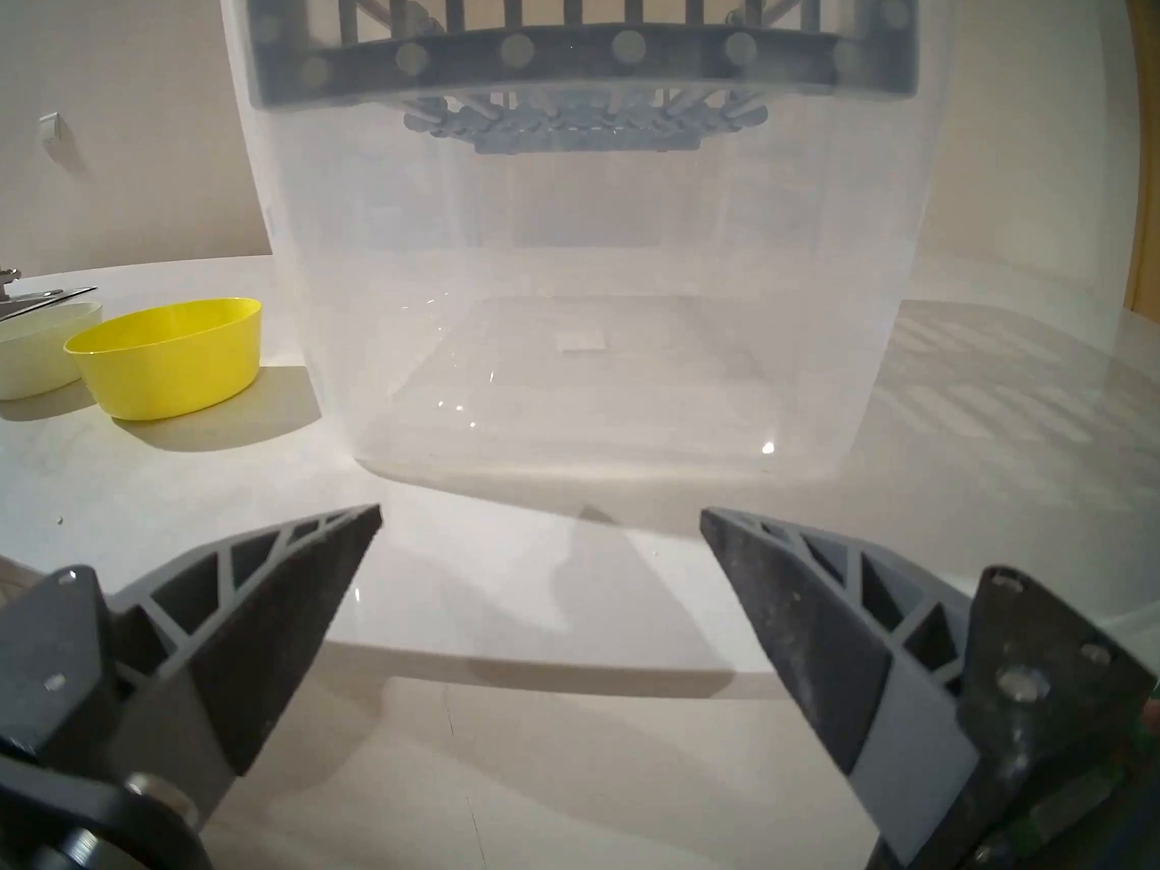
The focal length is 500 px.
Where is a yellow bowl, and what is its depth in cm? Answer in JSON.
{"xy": [170, 360], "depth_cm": 24.0}
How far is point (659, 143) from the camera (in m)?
0.15
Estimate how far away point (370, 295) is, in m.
0.18
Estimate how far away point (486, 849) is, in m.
0.09
